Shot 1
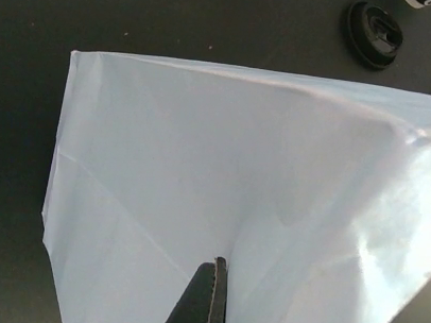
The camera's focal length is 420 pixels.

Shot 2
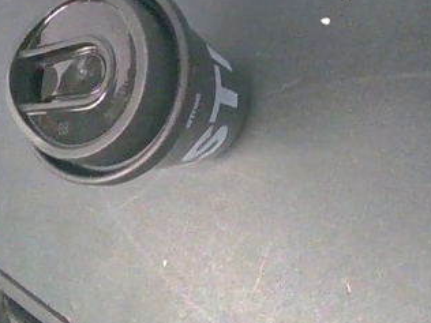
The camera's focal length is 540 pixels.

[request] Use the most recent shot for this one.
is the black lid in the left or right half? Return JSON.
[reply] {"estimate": "left"}
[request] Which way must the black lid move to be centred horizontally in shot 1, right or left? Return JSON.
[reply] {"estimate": "left"}
